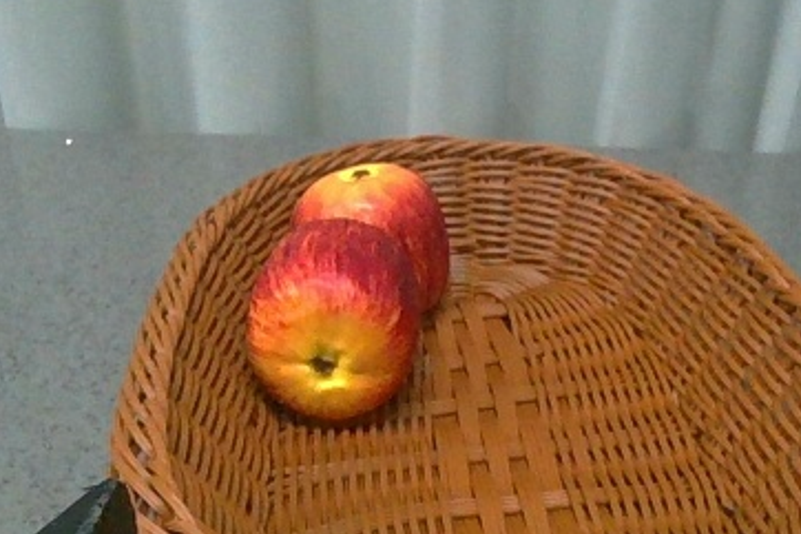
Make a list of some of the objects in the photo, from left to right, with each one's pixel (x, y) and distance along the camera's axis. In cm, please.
red apple: [333, 326]; 31.2 cm
red apple: [394, 198]; 37.1 cm

